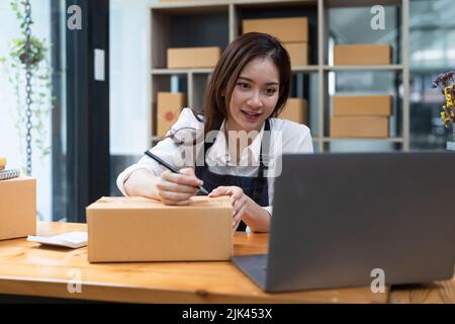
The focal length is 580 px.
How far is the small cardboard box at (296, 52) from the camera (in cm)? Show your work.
Edges: (284, 46), (308, 46)
Real size ≈ 13.3 cm
Size in pixels = 308 - 284 = 24 px
Distance = focal length · real size / size in pixels = 580 · 13.3 / 24 = 321.4 cm
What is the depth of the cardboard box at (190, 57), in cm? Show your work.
Edges: (166, 58), (220, 56)
Real size ≈ 30.7 cm
Size in pixels = √((220 - 166)² + (58 - 56)²) = 54 px
Distance = focal length · real size / size in pixels = 580 · 30.7 / 54 = 329.7 cm
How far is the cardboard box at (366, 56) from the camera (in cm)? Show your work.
Edges: (333, 53), (392, 53)
Real size ≈ 31.5 cm
Size in pixels = 392 - 333 = 59 px
Distance = focal length · real size / size in pixels = 580 · 31.5 / 59 = 309.7 cm
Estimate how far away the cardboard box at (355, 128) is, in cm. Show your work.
Edges: (330, 126), (389, 126)
Real size ≈ 31.7 cm
Size in pixels = 389 - 330 = 59 px
Distance = focal length · real size / size in pixels = 580 · 31.7 / 59 = 311.6 cm
